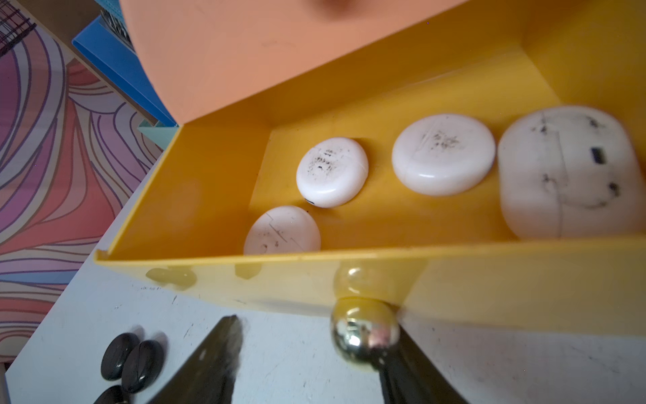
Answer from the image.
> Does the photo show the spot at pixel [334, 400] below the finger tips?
Yes.
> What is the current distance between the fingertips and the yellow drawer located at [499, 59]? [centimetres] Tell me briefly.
The fingertips are 17.8 cm from the yellow drawer.
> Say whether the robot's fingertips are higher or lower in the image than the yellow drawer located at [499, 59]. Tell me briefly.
The robot's fingertips are lower in the image.
